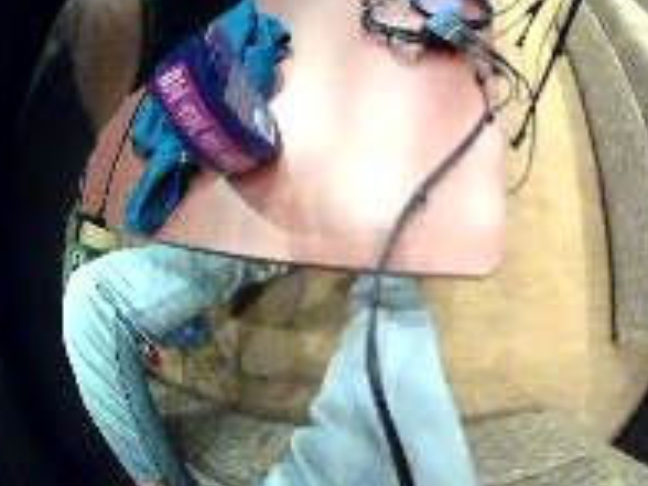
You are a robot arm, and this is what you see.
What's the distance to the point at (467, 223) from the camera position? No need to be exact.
Measured from the camera, the point at (467, 223) is 254 mm away.
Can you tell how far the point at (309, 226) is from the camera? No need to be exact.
From the look of it, the point at (309, 226) is 297 mm from the camera.
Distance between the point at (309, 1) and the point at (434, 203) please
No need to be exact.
In the real scene, the point at (309, 1) and the point at (434, 203) are separated by 435 mm, point to point.
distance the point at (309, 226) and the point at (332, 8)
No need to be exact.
The 3D distance between the point at (309, 226) and the point at (332, 8) comes to 375 mm.
